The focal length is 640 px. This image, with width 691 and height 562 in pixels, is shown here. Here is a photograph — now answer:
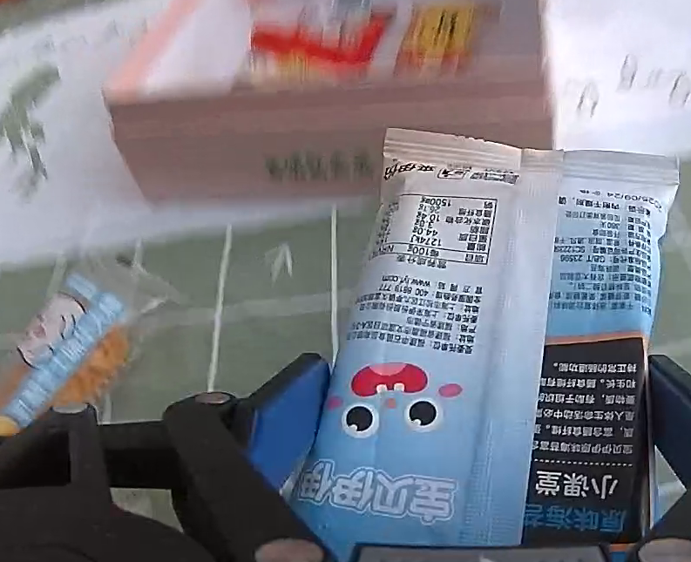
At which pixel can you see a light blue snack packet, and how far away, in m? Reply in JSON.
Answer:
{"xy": [498, 321], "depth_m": 0.130}

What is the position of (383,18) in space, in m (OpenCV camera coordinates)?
(0.020, -0.161, 0.379)

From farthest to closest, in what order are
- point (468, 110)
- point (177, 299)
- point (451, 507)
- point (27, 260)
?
point (27, 260), point (177, 299), point (468, 110), point (451, 507)

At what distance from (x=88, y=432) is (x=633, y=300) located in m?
0.106

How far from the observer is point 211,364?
0.844 ft

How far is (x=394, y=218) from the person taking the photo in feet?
0.476

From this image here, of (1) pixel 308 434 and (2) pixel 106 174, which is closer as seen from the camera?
(1) pixel 308 434

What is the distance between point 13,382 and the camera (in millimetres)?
231

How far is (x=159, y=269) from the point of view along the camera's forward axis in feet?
0.968

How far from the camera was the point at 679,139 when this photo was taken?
272mm

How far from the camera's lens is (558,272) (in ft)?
0.436

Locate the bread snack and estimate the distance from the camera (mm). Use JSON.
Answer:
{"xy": [64, 348], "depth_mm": 237}

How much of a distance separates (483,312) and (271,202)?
0.619 ft

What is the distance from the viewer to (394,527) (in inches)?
4.38

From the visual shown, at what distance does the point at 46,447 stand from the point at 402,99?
19.6 centimetres

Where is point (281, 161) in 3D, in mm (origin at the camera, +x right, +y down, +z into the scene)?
(-29, -51, 282)

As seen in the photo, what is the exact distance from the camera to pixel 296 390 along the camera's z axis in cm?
11.9

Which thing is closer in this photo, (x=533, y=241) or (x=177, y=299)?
(x=533, y=241)
